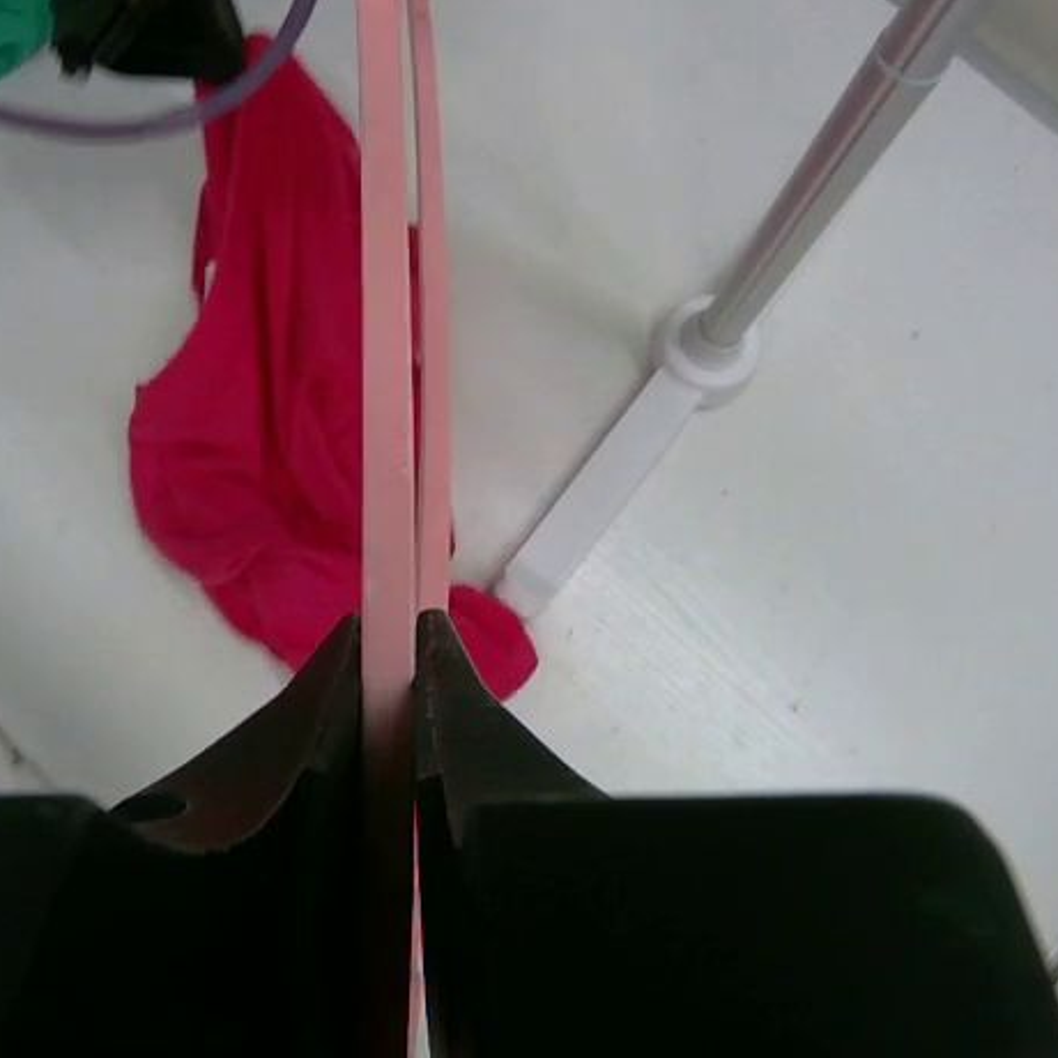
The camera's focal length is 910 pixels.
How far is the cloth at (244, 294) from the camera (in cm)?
47.3
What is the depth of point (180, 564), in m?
0.474
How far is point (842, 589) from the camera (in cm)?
50.8
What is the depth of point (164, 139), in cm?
55.3
